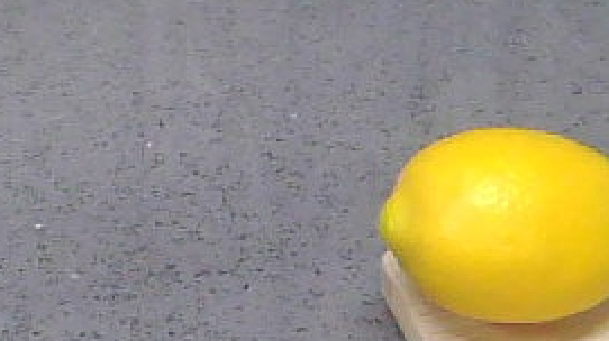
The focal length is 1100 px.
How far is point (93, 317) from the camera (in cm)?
42.7
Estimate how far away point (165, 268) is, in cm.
44.8
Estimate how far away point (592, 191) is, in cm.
34.6
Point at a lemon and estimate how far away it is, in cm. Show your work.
Location: (513, 223)
Edges: (514, 128), (514, 321)
Span in the image = 321 - 128 = 193 px
Physical span ≈ 6.2 cm
Distance from the camera = focal length * physical span / span in the image = 1100 * 6.2 / 193 = 35.3 cm
